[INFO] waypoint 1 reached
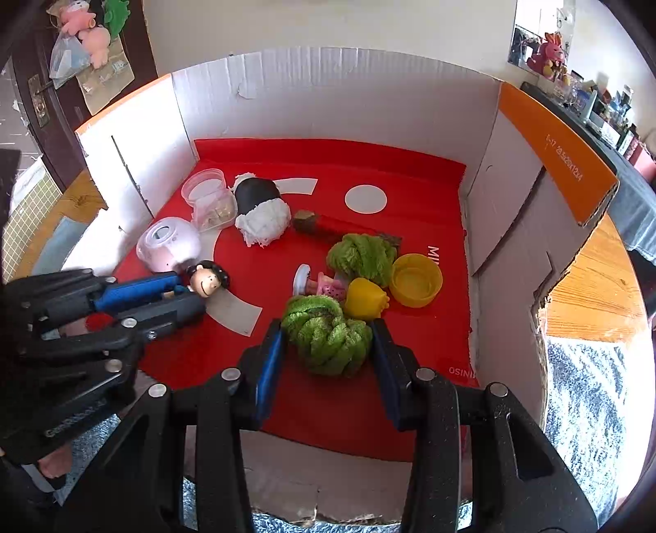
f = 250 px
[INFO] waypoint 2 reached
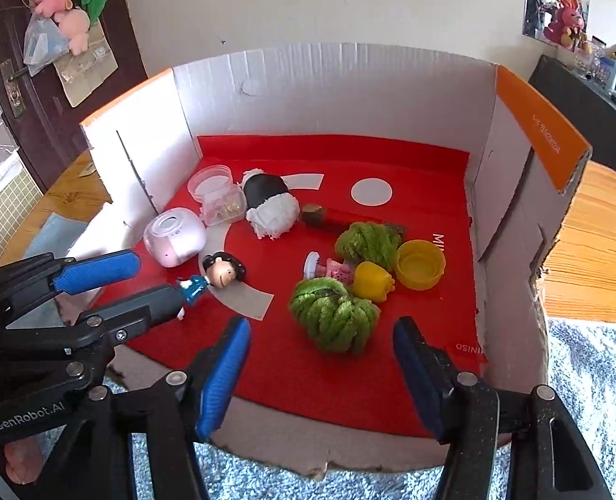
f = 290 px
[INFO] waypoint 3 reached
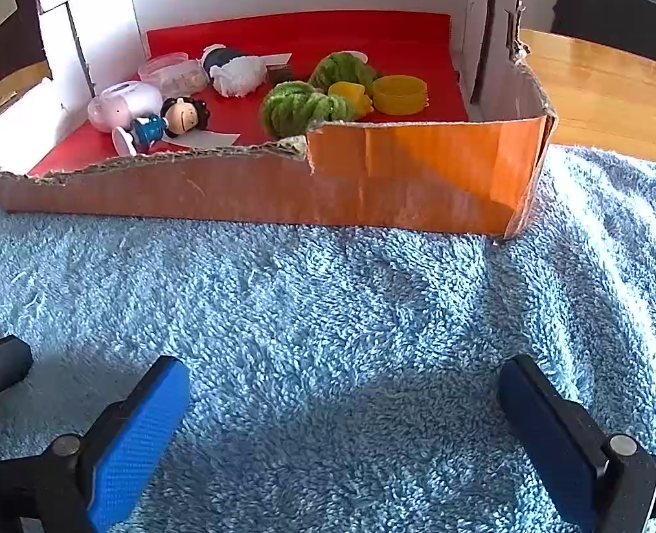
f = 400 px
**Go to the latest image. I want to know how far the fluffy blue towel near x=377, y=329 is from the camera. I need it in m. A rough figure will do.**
It's roughly 0.13 m from the lens.

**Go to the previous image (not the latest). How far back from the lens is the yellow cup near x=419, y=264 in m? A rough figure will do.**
0.16 m, roughly.

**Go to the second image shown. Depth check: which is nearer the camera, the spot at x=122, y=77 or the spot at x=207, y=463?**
Closer: the spot at x=207, y=463

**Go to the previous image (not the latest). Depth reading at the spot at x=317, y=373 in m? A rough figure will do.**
About 0.13 m.

